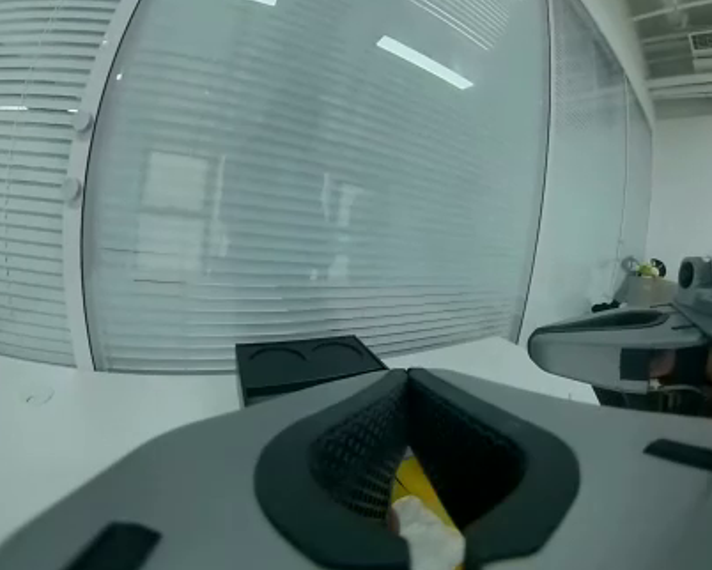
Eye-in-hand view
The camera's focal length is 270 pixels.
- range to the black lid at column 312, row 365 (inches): 15
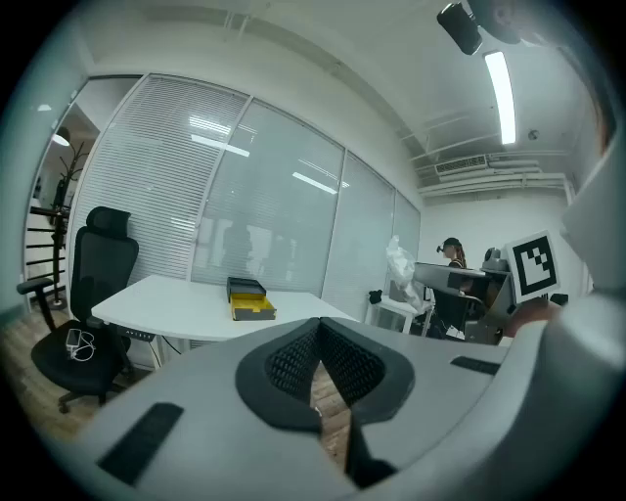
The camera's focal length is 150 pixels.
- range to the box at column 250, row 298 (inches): 30
